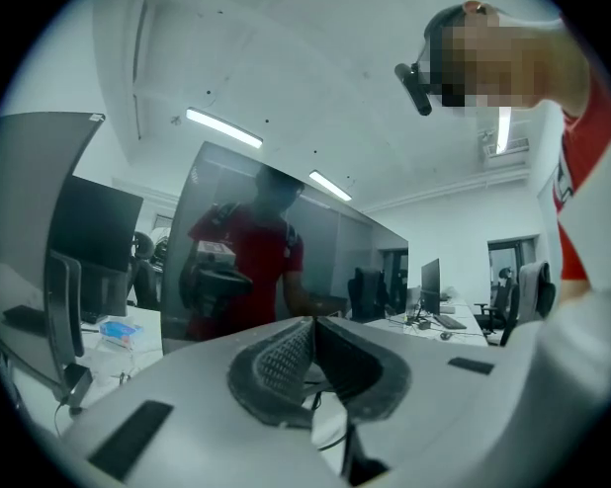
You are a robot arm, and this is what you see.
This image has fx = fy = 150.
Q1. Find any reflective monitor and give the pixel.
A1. x=251, y=254

